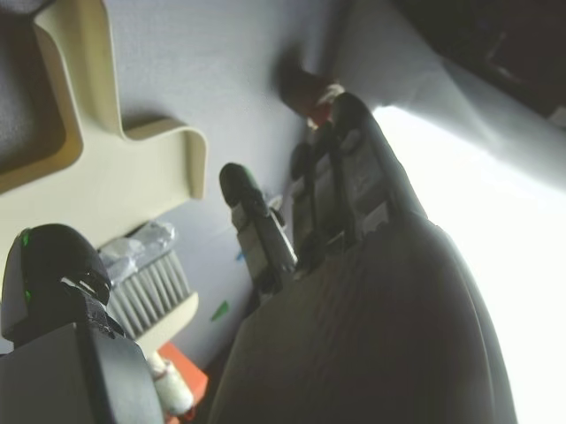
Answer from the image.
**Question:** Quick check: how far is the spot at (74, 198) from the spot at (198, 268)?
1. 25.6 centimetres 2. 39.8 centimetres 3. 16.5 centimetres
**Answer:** 1. 25.6 centimetres

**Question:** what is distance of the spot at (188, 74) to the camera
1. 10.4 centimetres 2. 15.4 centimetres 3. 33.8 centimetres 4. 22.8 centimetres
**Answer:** 4. 22.8 centimetres

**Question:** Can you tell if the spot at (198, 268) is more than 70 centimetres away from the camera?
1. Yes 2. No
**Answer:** 2. No

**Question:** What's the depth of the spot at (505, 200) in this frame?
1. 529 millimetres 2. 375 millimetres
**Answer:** 2. 375 millimetres

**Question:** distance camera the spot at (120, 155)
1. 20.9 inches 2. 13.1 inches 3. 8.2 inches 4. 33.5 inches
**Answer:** 3. 8.2 inches

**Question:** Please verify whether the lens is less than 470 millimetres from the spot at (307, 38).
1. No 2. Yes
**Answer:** 2. Yes

